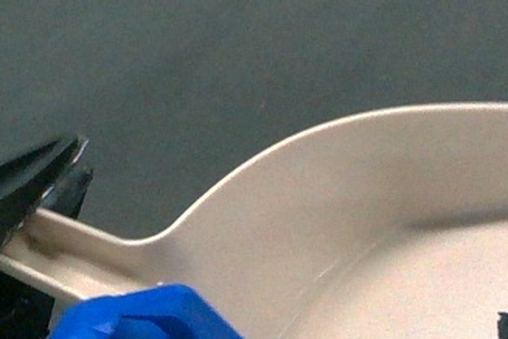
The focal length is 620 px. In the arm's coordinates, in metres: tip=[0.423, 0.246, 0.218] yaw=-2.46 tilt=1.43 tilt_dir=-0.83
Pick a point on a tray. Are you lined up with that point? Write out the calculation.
Tray: at (446, 215)
Where the gripper would land if lowered vertically: below the picture
Gap right in the picture ≈ 0.049 m
Gap up in the picture ≈ 0.100 m
Picture right, in the arm's axes = (cos(yaw), sin(yaw)) = (cos(-2.46), sin(-2.46)) = (-0.777, -0.630)
Picture up, in the arm's axes = (-sin(yaw), cos(yaw)) = (0.630, -0.777)
Move = gap right · picture right + gap up · picture up = 0.049 · (-0.777, -0.630) + 0.100 · (0.630, -0.777) = (0.025, -0.109) m
Target = tip + move = (0.423, 0.246) + (0.025, -0.109) = (0.448, 0.137) m
Length of the move = √(0.025² + (-0.109)²) = 0.112 m
Lined up (within 0.02 m)? 0.112 ≥ 0.02, so no
